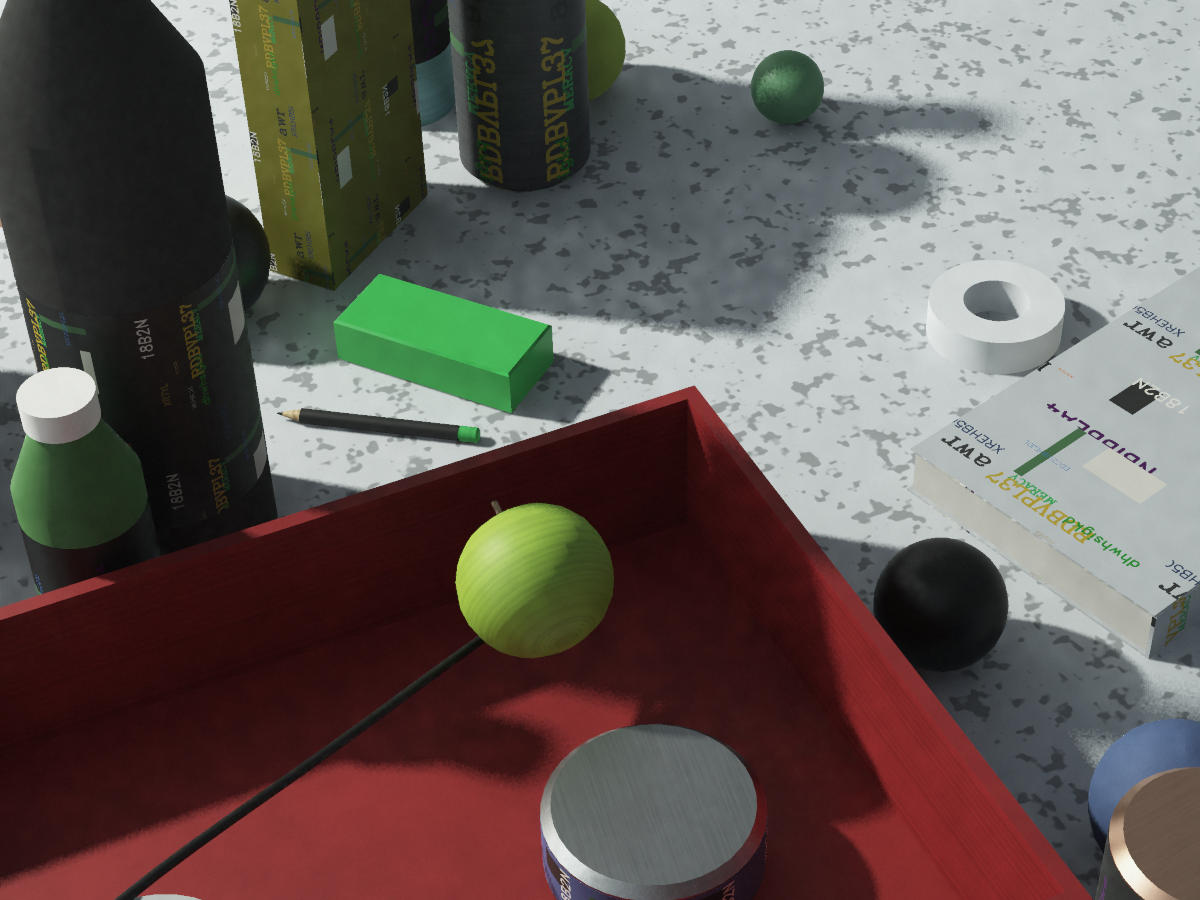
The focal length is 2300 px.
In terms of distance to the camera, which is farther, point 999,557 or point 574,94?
point 574,94

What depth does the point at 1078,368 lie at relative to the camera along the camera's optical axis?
3.468ft

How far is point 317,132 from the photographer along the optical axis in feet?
3.594

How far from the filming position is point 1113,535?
0.974 meters

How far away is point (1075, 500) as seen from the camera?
0.991m

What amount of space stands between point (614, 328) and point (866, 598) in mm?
217

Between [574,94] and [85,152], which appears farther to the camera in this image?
[574,94]

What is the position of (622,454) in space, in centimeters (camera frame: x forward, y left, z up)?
(97.5, -1.0, -0.2)

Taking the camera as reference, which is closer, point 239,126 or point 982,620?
point 982,620

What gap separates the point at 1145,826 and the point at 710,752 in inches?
7.54

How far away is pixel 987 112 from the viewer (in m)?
1.262

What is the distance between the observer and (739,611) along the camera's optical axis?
977 millimetres

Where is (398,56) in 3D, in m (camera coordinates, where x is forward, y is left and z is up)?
(1.144, 0.100, 0.196)

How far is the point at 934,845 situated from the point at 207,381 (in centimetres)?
34.3

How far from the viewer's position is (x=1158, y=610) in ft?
3.086

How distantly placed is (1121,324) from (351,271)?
1.254 feet

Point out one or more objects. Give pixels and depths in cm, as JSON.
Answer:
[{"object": "block", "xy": [444, 342], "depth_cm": 108.5}, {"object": "can", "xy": [654, 819], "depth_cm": 84.9}]

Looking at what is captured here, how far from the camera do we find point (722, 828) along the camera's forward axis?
2.774 ft
